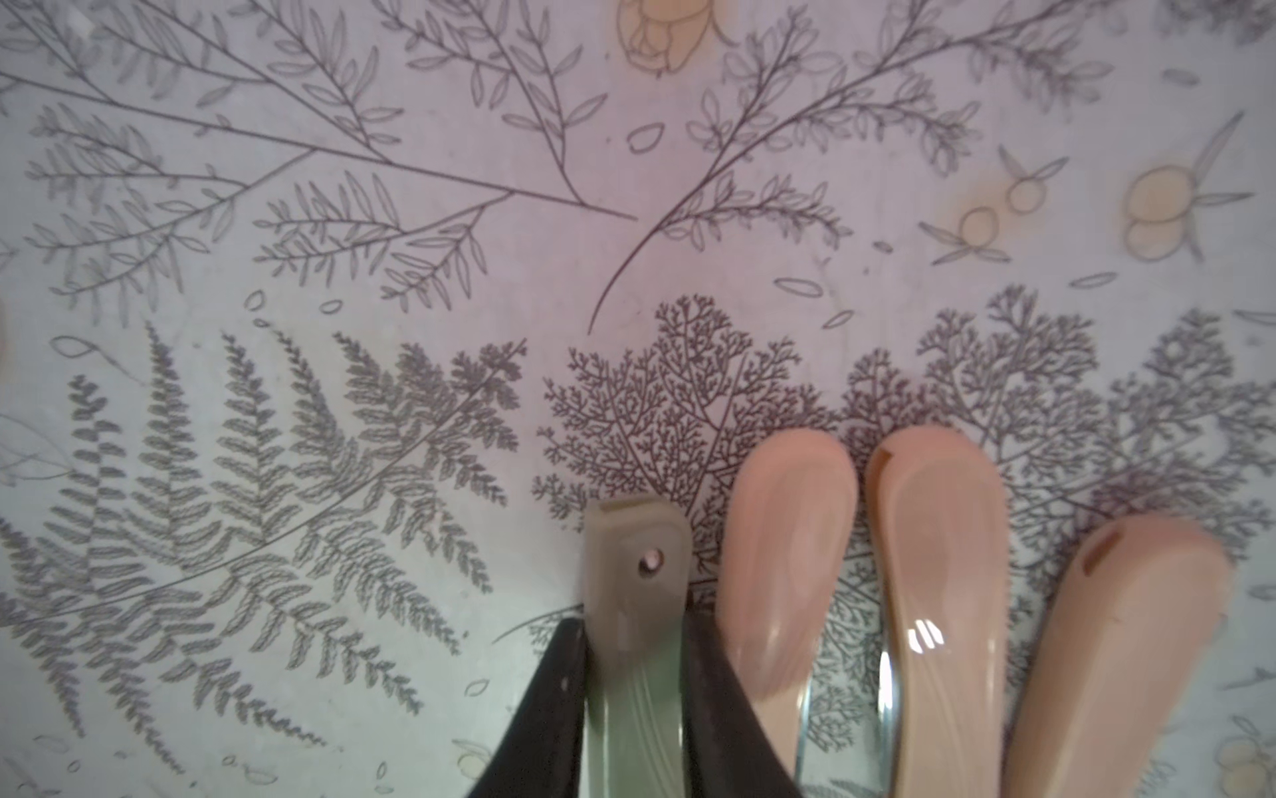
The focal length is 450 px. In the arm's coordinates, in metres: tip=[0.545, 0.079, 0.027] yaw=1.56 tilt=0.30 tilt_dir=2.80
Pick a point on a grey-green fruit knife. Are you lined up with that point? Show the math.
Grey-green fruit knife: pixel (635, 560)
Going straight down, the gripper lands at: (634, 653)
Error right in the image ≈ -0.001 m
Error up in the image ≈ 0.024 m
Image right, in the arm's axes = (cos(yaw), sin(yaw)) = (cos(1.56), sin(1.56)) = (0.011, 1.000)
Image up, in the arm's axes = (-sin(yaw), cos(yaw)) = (-1.000, 0.011)
Move = error right × image right + error up × image up = -0.001 × (0.011, 1.000) + 0.024 × (-1.000, 0.011) = (-0.024, -0.001) m
New position = tip + move = (0.545, 0.079) + (-0.024, -0.001) = (0.521, 0.078) m
Distance to move = √((-0.024)² + (-0.001)²) = 0.024 m
Lined up (within 0.02 m)? 0.024 ≥ 0.02, so no
